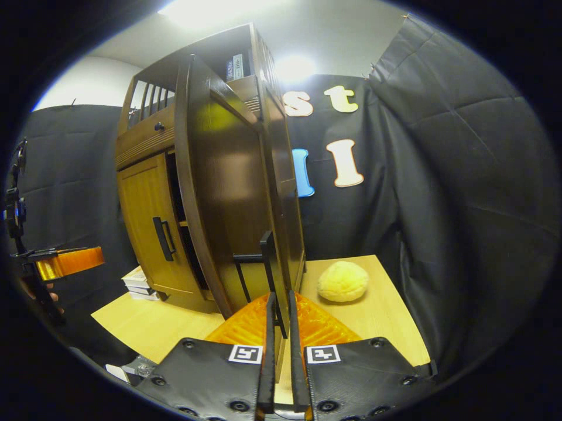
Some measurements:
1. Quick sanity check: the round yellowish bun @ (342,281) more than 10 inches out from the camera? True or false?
true
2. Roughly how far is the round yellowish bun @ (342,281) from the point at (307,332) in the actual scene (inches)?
19.0
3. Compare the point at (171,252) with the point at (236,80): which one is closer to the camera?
point at (236,80)
